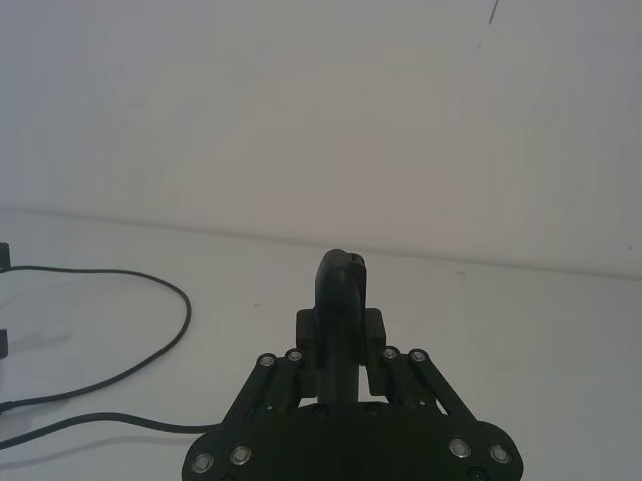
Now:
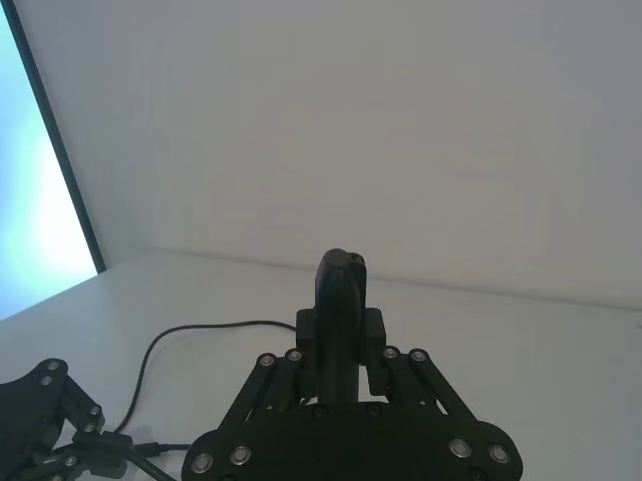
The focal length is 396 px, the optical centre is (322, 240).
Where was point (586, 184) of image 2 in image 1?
[428, 149]
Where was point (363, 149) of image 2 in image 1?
[236, 102]
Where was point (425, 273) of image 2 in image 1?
[294, 228]
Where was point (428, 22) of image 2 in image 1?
out of view
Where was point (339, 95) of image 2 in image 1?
[212, 43]
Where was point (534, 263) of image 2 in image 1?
[387, 218]
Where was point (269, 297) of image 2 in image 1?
[133, 248]
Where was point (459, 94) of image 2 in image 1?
[327, 56]
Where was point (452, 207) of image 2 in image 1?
[319, 165]
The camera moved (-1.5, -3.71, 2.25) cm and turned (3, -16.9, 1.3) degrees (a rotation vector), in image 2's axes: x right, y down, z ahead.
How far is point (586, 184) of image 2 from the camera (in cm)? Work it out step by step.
Match in image 1: (428, 149)
Lens distortion: small
Corrected for the turn = (428, 149) rotated by (-3, 16.9, -1.3) degrees = (564, 156)
Shift in y = 156 - 184 = -28 px
Pixels from centre = 156 - 240 = -84 px
Depth = (focal length * move down - pixels from centre * move ahead) / shift = (396 * (-3.71) - (-84) * 2.25) / (-28) = (-1469.16 - (-189)) / (-28) = -1280.16 / (-28) = 45.7 cm
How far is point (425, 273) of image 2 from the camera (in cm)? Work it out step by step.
Match in image 1: (294, 228)
Lens distortion: small
Corrected for the turn = (294, 228) rotated by (-3, 16.9, -1.3) degrees = (412, 248)
Shift in y = 248 - 273 = -25 px
Pixels from centre = 248 - 240 = 8 px
Depth = (focal length * move down - pixels from centre * move ahead) / shift = (396 * (-3.71) - 8 * 2.25) / (-25) = (-1469.16 - 18) / (-25) = -1487.16 / (-25) = 59.5 cm
